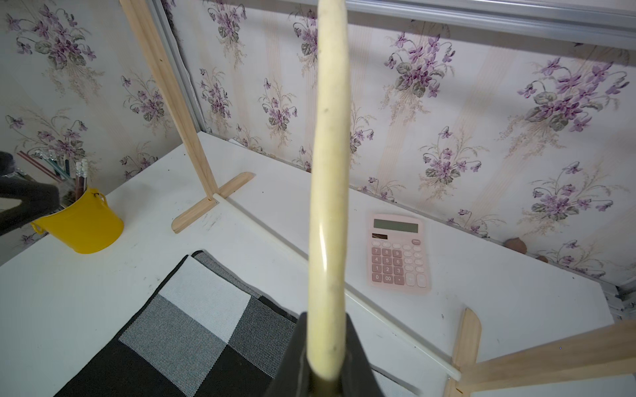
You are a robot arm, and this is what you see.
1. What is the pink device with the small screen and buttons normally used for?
Doing arithmetic
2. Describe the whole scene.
A white tabletop stands against a wall covered in purple flowered wallpaper. On it are a yellow cup, a pink calculator, a checked cloth and a wooden frame with flat feet. A long, pale cream object rises through the middle of the view, close to the camera.
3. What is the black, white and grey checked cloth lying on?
The cloth is lying on the white tabletop.
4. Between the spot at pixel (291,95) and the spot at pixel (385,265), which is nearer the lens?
spot at pixel (385,265)
